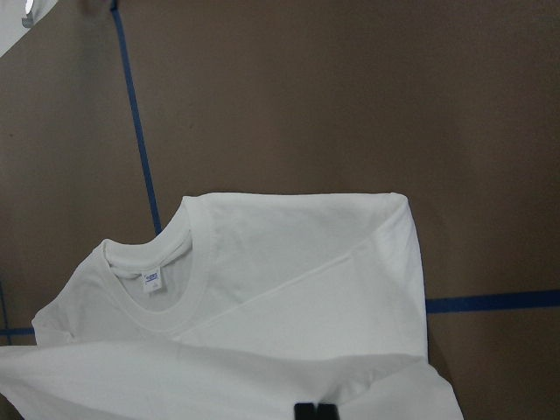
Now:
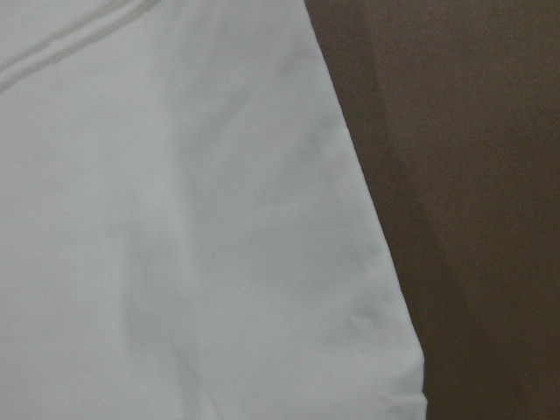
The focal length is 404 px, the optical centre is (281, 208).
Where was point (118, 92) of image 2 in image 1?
[315, 336]
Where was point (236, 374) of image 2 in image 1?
out of view
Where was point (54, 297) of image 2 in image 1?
out of view
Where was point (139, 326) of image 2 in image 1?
out of view
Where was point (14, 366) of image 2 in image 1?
out of view
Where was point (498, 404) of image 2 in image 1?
out of view
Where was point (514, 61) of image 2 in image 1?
out of view
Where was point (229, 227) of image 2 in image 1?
out of view
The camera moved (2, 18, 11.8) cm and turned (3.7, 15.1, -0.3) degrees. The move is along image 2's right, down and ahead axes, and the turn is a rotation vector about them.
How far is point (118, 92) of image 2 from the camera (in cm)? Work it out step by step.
Match in image 1: (315, 336)
Lens distortion: small
Corrected for the turn = (315, 336) rotated by (-3.7, -15.1, 0.3) degrees = (206, 367)
Disparity in y = 367 − 92 = 275 px
Pixels from centre = 367 − 208 = 159 px
Depth = (focal length × move down − pixels from centre × move ahead) ÷ disparity = (404 × 18 − 159 × 11.8) ÷ 275 = (7272 − 1876.2) ÷ 275 = 5395.8 ÷ 275 = 19.6 cm
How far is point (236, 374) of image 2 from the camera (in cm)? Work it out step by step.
Match in image 1: out of view, so can't triangulate
Depth by eye ≈ 17.8 cm
